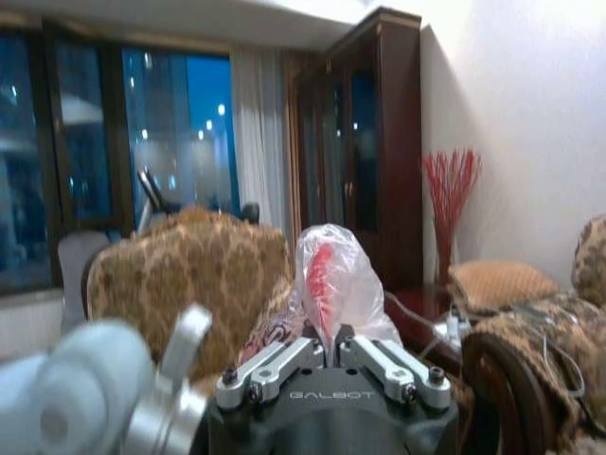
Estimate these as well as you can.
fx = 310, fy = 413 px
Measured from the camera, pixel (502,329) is 1.18 m away.
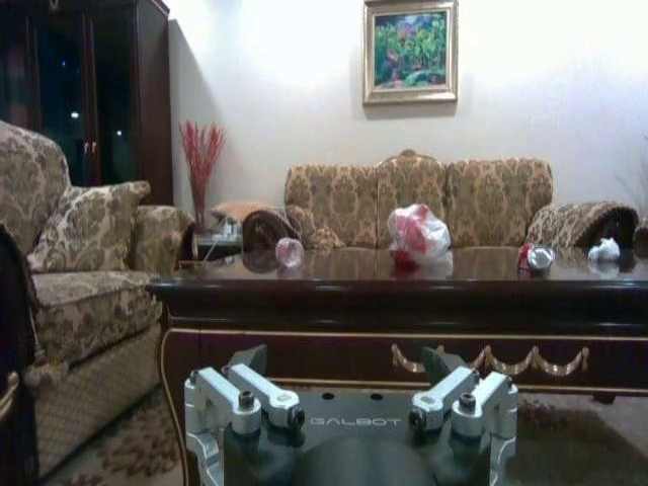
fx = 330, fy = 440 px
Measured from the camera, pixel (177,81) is 3.08 m away.
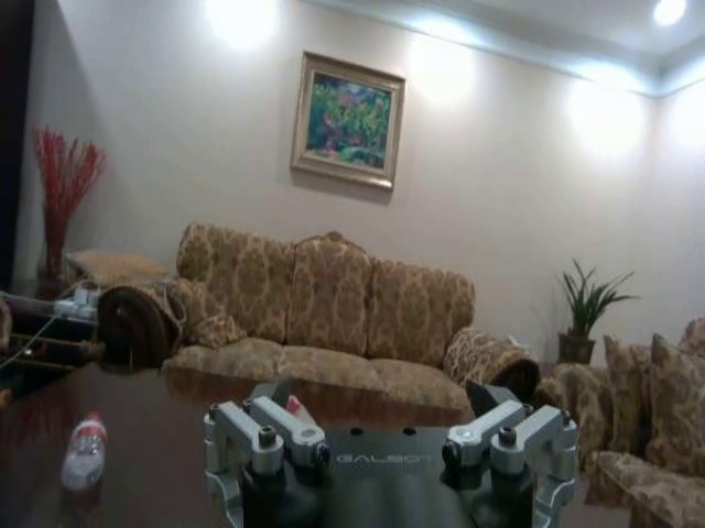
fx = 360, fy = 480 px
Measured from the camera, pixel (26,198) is 2.47 m away.
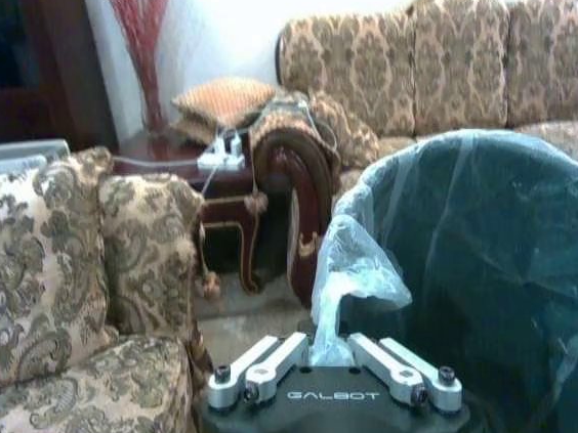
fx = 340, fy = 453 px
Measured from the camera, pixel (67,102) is 1.84 m away.
